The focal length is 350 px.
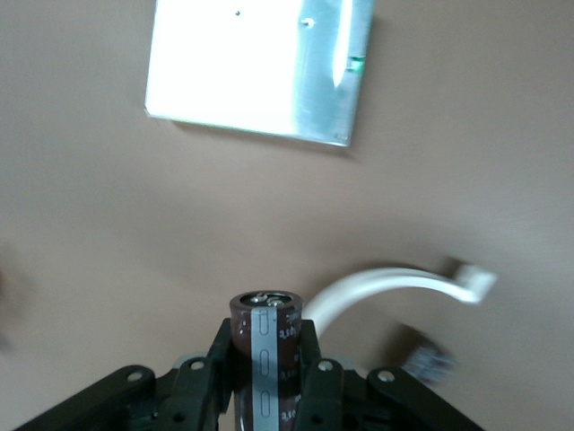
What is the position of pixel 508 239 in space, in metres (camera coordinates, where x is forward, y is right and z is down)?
(0.256, 0.162, 0.015)

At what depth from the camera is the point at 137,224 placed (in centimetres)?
27.4

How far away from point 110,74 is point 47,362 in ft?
0.813

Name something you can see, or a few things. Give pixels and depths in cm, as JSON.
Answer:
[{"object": "silver plate", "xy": [261, 67], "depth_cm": 21.3}, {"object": "electrolytic capacitor", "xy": [266, 328], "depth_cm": 12.6}]

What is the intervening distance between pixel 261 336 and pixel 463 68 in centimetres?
22.8

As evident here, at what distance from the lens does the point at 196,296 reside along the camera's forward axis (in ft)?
0.920

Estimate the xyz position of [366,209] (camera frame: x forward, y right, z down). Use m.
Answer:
(0.260, 0.057, -0.007)

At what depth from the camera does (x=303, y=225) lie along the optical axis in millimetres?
265

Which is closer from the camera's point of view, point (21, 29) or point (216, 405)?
point (216, 405)

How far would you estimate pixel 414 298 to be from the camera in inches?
10.55

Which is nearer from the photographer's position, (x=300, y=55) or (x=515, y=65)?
(x=300, y=55)

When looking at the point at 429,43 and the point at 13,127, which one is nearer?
the point at 429,43

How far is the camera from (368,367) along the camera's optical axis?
0.918 ft

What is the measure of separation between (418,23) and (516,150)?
113 millimetres

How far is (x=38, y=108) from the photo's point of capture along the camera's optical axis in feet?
0.868

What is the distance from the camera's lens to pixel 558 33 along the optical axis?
23.3cm

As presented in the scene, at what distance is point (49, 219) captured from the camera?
279mm

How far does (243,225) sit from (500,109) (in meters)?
0.203
